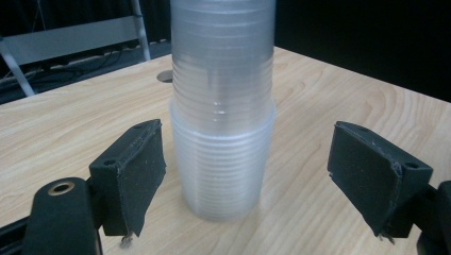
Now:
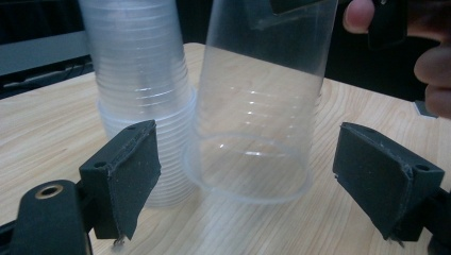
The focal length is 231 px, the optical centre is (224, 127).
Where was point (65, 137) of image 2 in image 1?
[118, 132]
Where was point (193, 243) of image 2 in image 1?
out of view
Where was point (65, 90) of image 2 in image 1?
[115, 82]
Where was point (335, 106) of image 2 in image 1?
[403, 118]
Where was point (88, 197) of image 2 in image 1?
on the gripper
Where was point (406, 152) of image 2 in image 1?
on the gripper
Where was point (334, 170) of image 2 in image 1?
on the gripper
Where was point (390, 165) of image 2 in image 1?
on the gripper
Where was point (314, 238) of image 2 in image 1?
out of view
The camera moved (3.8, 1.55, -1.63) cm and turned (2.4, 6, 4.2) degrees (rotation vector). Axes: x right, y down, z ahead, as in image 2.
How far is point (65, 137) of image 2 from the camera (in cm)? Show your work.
Same point in image 1: (118, 132)
Lens distortion: small
Corrected for the turn = (118, 132) rotated by (-2.4, -6, -4.2) degrees = (88, 151)
Parallax in x = 88 − 65 = 23 px
Pixels from centre = 88 − 224 = -136 px
Depth = (focal length × move right − pixels from centre × move ahead) ÷ parallax = (231 × 3.8 − (-136) × (-1.63)) ÷ 23 = (877.8 − 221.68) ÷ 23 = 656.12 ÷ 23 = 28.5 cm
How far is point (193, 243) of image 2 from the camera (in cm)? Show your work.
Same point in image 1: out of view, so can't triangulate
Depth by eye ≈ 17.4 cm
